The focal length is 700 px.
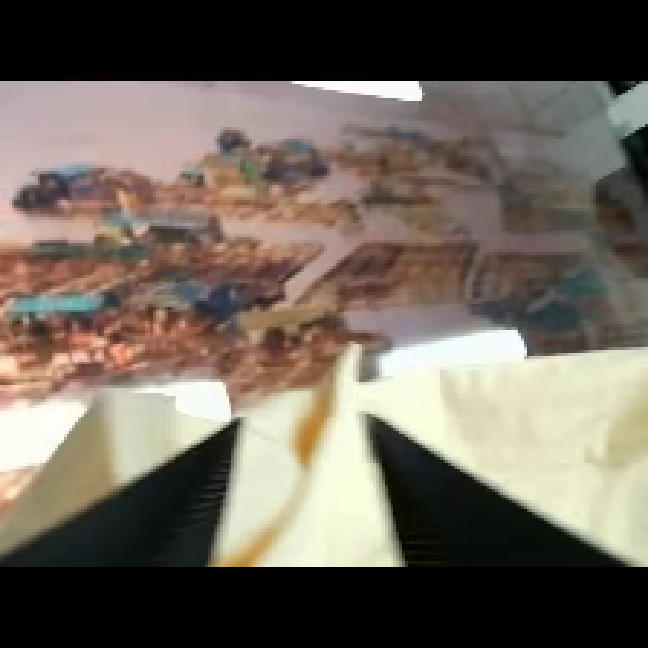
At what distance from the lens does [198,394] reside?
1.499ft
